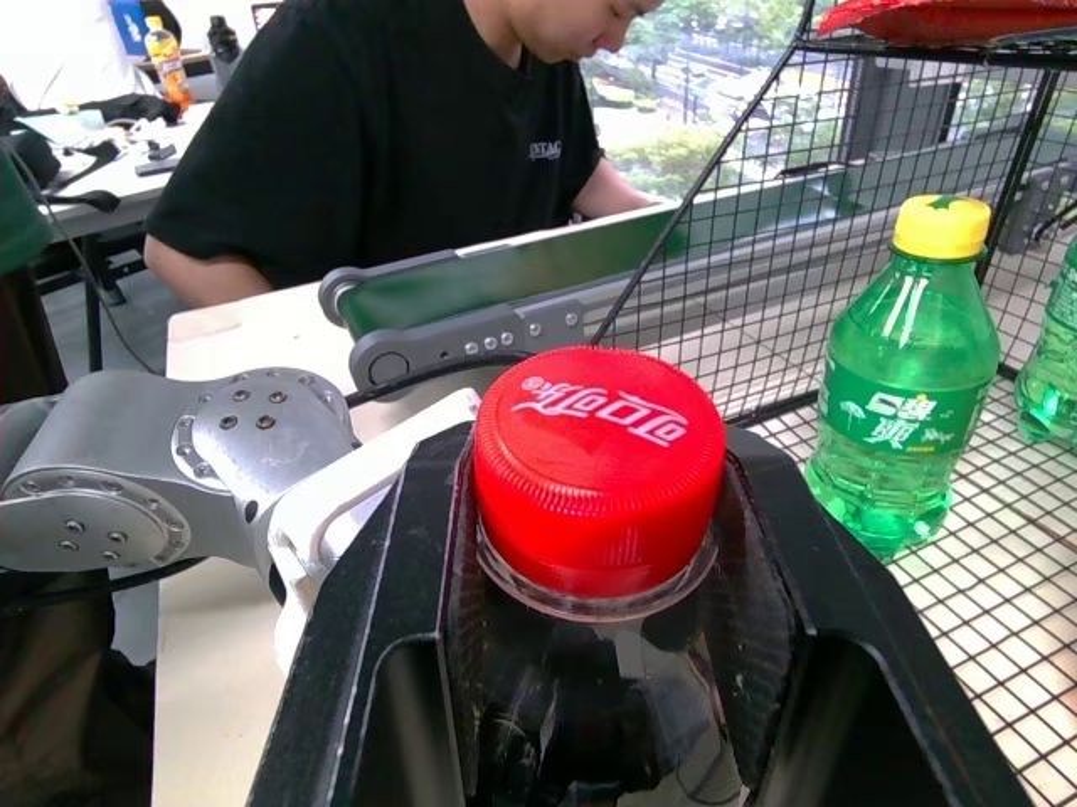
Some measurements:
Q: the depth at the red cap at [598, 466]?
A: about 7.0 centimetres
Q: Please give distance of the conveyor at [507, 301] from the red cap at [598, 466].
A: about 36.7 centimetres
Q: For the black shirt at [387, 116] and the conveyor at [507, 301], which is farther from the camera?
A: the black shirt
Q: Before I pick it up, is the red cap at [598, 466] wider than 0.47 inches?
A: yes
